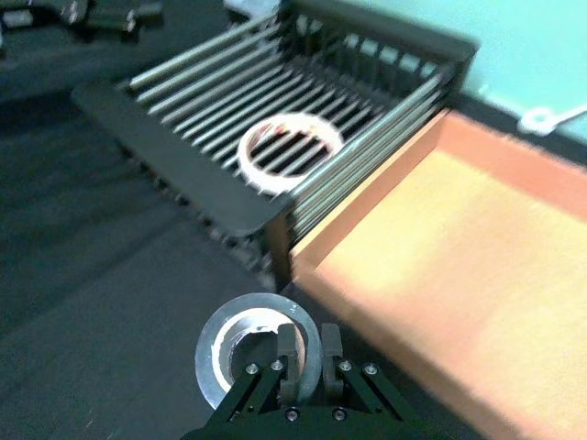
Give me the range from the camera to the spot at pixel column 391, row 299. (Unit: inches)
9.9 in
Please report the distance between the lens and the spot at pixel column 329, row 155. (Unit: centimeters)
33.1 cm
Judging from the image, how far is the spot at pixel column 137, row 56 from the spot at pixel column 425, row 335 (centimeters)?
49.1 cm
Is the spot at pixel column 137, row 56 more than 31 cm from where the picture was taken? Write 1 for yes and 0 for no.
1
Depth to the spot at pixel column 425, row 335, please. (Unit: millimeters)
235 mm
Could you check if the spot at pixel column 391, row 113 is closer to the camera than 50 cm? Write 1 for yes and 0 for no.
1
